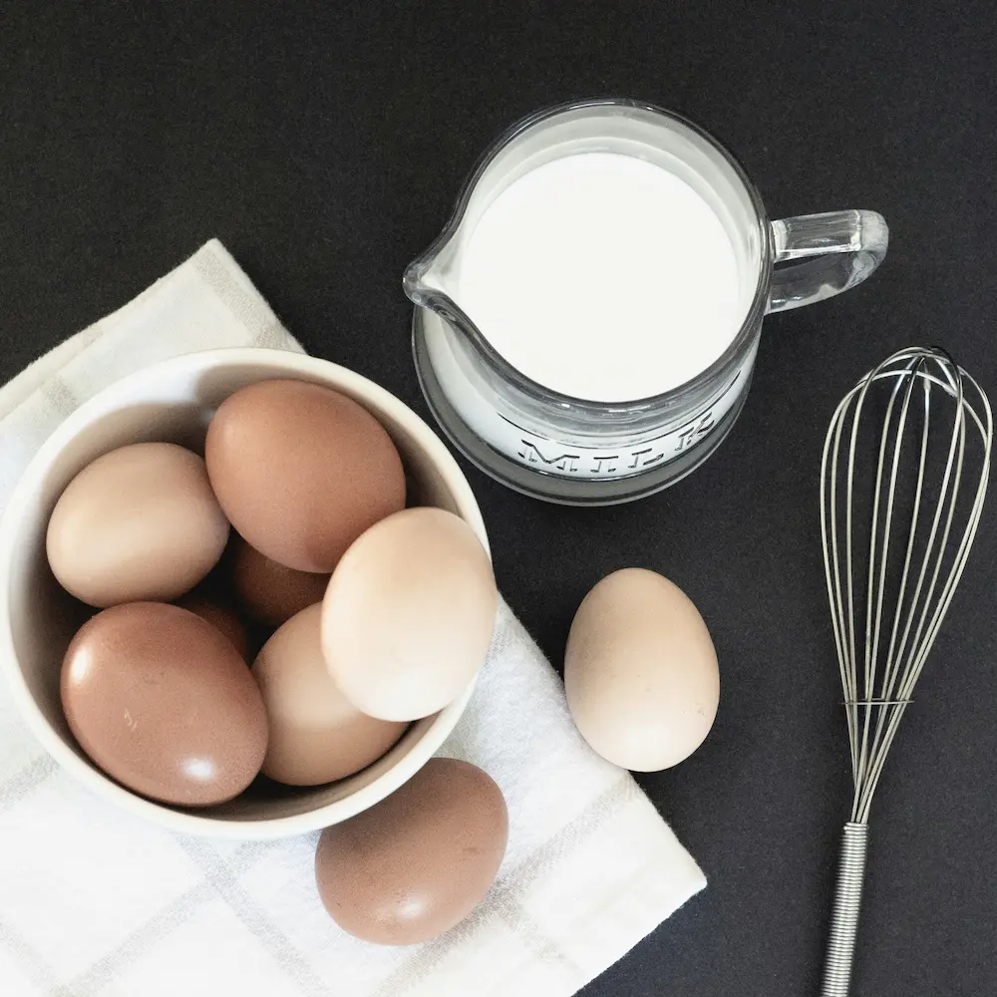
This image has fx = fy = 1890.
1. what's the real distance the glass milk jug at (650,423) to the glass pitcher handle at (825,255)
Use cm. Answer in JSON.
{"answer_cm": 8.5}
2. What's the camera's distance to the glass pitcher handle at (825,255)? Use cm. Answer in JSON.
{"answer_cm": 57.0}
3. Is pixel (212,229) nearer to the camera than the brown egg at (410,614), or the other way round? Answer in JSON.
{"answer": "brown egg at (410,614)"}
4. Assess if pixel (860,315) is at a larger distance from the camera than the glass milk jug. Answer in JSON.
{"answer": true}
